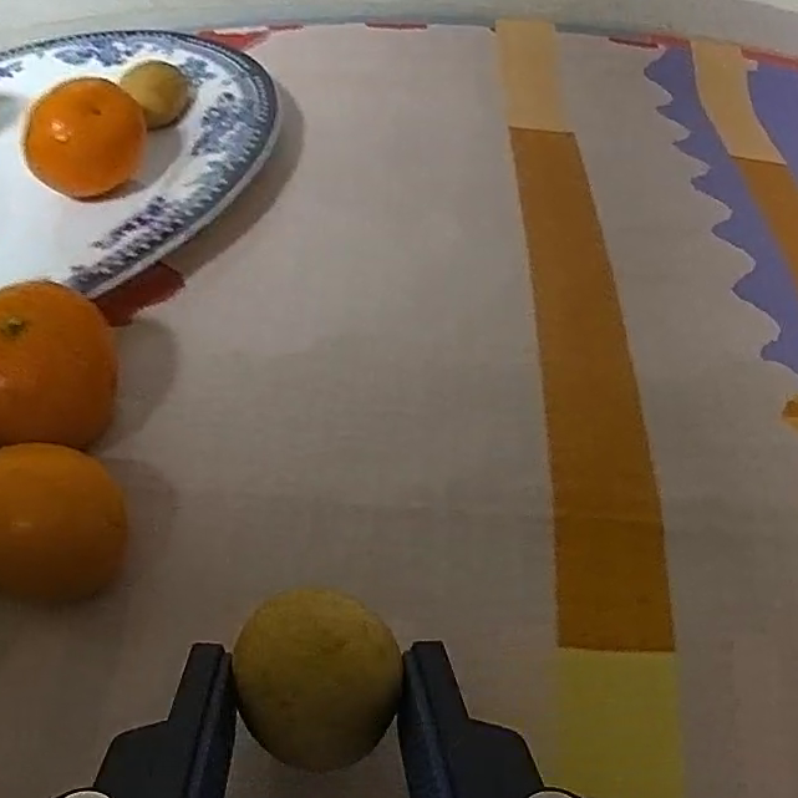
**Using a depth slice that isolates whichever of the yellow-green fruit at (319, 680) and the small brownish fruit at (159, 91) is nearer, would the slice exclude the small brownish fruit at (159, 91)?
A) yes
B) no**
A) yes

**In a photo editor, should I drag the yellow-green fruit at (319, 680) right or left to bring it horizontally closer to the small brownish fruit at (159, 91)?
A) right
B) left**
B) left

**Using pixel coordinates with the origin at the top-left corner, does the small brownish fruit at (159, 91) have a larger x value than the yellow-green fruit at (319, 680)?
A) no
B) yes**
A) no

